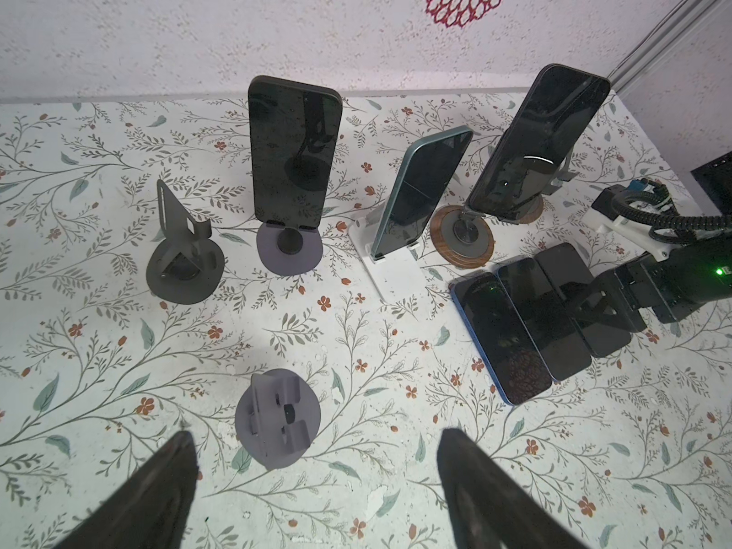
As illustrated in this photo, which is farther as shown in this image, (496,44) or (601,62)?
(601,62)

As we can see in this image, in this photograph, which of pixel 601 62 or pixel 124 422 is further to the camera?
pixel 601 62

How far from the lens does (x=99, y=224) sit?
31.9 cm

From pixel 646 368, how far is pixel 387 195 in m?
0.406

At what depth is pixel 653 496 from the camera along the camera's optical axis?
0.398 metres

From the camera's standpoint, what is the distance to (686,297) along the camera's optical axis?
371mm

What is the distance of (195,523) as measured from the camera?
0.255 m

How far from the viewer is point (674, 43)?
26.59 inches

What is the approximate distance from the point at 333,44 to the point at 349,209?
10.04 inches

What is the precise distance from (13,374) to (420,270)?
0.444 m

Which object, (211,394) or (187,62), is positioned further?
(187,62)

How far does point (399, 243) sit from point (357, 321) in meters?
0.100

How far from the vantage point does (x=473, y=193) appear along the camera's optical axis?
38.7cm

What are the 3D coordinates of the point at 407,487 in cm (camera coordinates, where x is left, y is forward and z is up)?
(-3.9, 32.1, -20.1)

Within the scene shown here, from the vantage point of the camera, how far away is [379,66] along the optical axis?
533 mm

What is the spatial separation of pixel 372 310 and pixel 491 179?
19.8 cm

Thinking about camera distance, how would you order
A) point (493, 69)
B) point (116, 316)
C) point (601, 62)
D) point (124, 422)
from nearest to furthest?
point (124, 422) → point (116, 316) → point (493, 69) → point (601, 62)

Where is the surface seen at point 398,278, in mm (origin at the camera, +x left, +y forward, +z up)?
(-37, 399, -5)

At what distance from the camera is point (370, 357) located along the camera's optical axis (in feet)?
1.174

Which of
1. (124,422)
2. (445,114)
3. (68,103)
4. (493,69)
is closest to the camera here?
(124,422)

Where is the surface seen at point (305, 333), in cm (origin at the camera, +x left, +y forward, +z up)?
(7.2, 34.5, -6.3)

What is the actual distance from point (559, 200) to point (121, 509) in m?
0.630

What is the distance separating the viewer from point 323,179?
0.280 m
